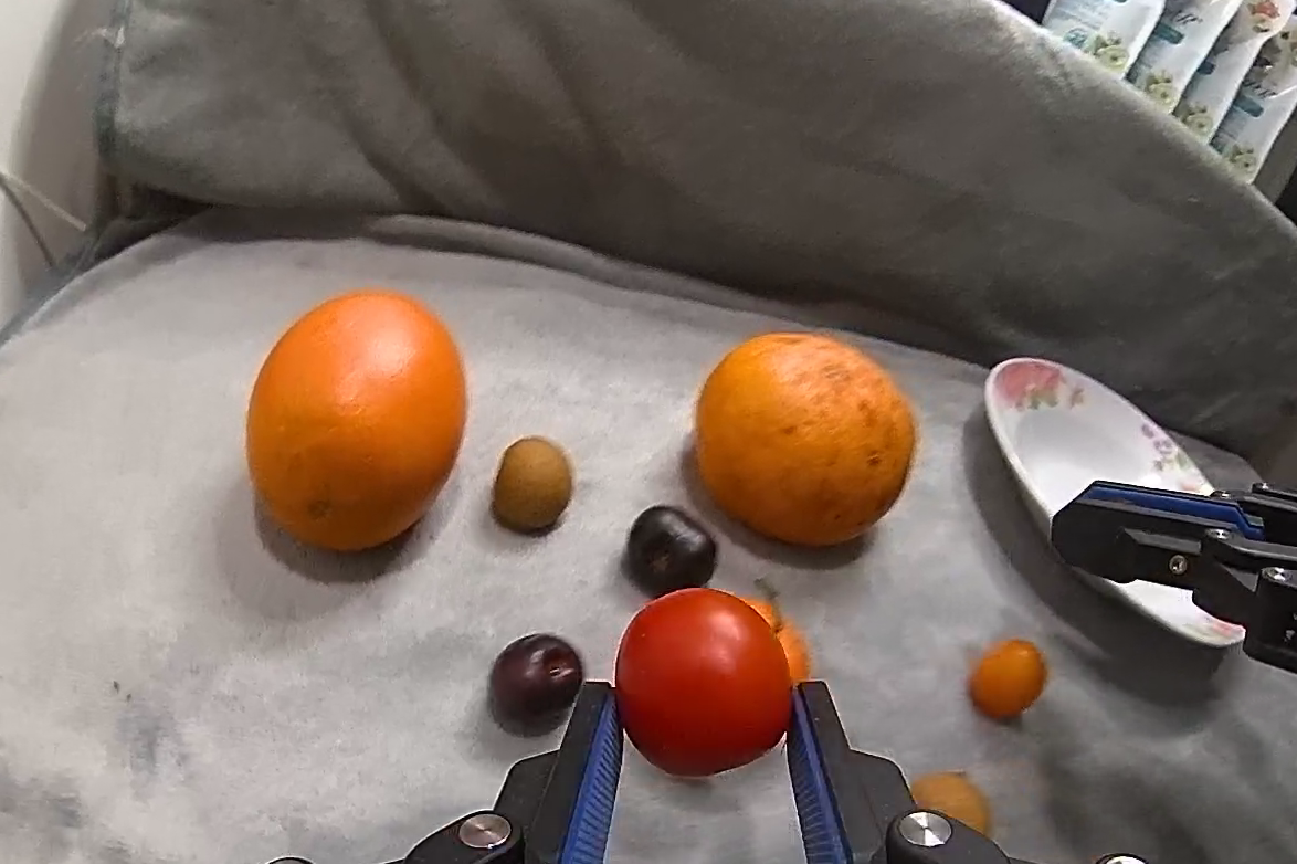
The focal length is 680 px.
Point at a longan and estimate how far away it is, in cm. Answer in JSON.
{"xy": [529, 482], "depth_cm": 18.8}
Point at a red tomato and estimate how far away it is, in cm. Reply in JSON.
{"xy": [704, 680], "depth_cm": 10.3}
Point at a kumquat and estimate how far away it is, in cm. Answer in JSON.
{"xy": [1009, 676], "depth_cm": 19.0}
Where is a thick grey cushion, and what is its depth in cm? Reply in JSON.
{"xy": [663, 78], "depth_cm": 23.6}
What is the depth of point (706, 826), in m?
0.152
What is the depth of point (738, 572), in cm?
21.1
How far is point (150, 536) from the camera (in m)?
0.150
